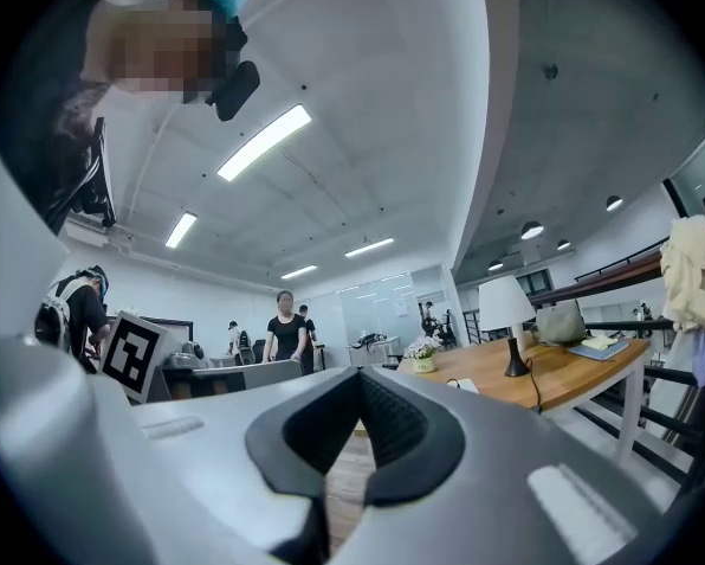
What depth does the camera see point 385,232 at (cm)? 486.7 cm
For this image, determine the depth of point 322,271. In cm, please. 586.4 cm
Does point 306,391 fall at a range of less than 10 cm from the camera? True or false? true
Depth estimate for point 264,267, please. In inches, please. 209.1 in
